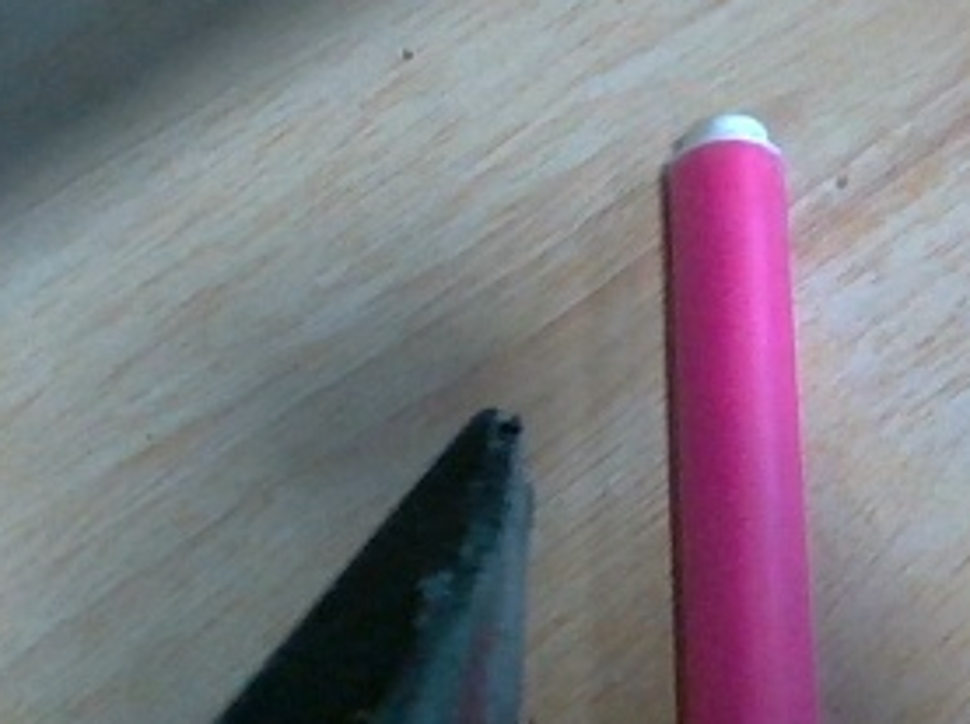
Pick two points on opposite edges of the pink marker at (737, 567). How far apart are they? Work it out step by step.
Actual size ≈ 1.6 cm
Endpoints: (676, 571), (805, 563)
Apparent size = √((805 - 676)² + (571 - 563)²) = 129 px
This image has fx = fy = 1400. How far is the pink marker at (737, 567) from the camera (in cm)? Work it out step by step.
Depth = focal length × actual size / apparent size = 1400 × 1.6 / 129 = 17.4 cm
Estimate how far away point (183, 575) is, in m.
0.177
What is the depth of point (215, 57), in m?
0.207
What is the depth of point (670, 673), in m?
0.174
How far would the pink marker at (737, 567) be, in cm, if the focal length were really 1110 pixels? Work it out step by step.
Depth = focal length × actual size / apparent size = 1110 × 1.6 / 129 = 13.8 cm
